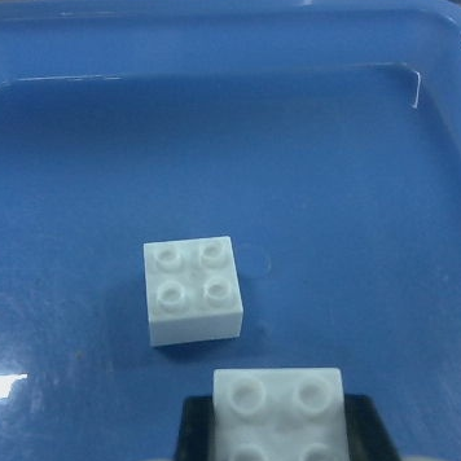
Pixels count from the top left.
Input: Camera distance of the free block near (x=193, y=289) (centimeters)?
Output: 20.6 cm
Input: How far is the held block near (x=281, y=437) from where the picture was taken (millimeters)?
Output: 143 mm
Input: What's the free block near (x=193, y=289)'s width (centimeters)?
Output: 3.1 cm
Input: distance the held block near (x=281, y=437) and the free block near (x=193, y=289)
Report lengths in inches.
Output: 2.9 in
